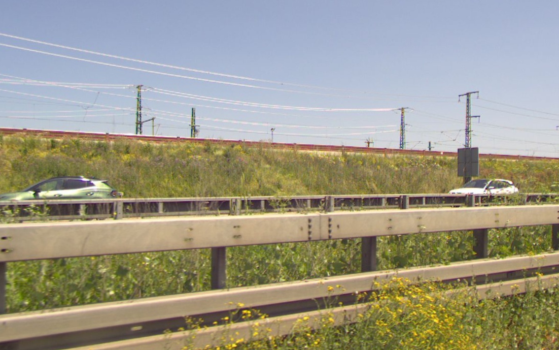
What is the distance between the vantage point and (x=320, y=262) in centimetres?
393

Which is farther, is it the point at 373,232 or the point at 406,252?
the point at 406,252

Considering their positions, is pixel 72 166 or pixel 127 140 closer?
pixel 72 166

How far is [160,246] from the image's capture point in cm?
295

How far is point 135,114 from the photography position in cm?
7511

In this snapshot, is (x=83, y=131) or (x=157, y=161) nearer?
(x=157, y=161)

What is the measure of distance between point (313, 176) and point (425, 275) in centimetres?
2881

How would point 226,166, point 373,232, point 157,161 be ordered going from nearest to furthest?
point 373,232 < point 157,161 < point 226,166

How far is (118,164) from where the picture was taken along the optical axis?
26814mm

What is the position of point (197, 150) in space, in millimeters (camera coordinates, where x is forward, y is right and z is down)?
(34217, -5661, -1652)

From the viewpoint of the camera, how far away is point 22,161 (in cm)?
2646

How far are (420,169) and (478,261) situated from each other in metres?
35.9

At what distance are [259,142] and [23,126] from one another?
51.8 feet

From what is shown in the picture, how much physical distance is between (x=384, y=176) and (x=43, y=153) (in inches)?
871

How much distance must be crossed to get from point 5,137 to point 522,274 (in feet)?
98.1

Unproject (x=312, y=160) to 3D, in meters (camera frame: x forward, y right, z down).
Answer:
(34.87, 2.28, -0.97)

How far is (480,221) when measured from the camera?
4534 millimetres

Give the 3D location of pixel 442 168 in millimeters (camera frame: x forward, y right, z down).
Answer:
(42164, 13547, -497)

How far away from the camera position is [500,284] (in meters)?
4.31

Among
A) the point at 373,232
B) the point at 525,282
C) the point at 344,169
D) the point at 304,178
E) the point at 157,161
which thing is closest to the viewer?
the point at 373,232

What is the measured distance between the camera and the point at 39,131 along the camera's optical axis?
3076cm

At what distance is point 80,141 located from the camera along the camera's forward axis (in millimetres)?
30255

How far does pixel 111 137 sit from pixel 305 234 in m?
31.9
